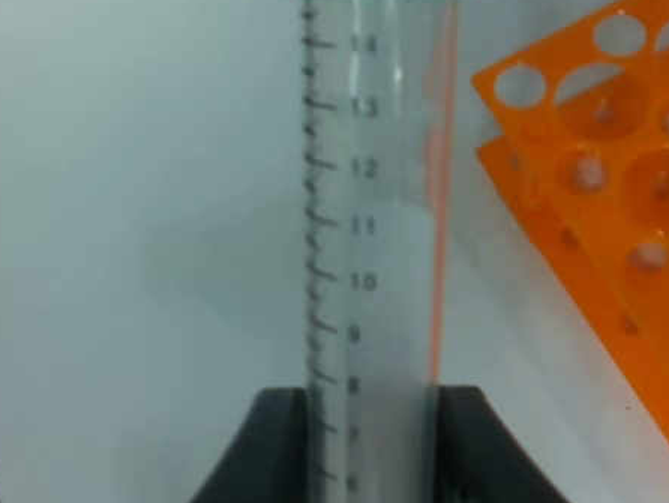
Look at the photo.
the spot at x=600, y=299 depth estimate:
308 mm
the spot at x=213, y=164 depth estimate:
359 mm
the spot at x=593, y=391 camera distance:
307 mm
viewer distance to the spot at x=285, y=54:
371 mm
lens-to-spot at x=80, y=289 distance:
350 mm
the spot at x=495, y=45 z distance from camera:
357 mm
